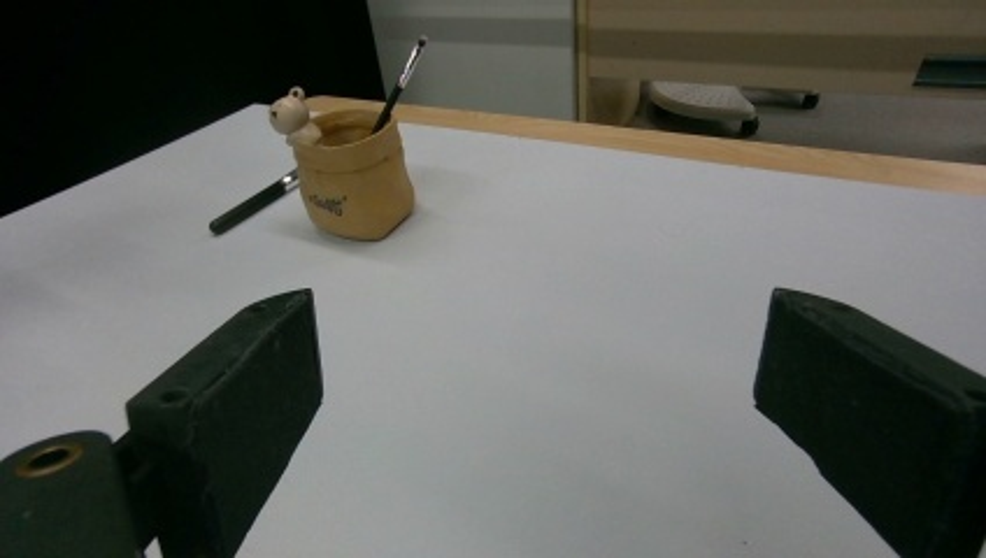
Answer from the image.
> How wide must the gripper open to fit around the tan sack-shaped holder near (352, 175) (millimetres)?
Approx. 77 millimeters.
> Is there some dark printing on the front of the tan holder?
Yes, there is a small dark marking printed on its front.
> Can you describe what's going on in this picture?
A pair of dark gripper fingers is open above a white tabletop with a wooden edge. Toward the back left is a tan, sack-shaped holder with a small rounded figure at its rim and a brush standing inside, and another dark-handled brush lies beside it. Beyond the table are a pale panel, some light wooden furniture and part of a grey base on the floor.
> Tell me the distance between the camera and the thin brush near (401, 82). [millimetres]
Approx. 359 millimeters.
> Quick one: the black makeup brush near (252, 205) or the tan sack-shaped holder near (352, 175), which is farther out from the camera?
The black makeup brush.
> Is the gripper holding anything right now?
No, it's empty.
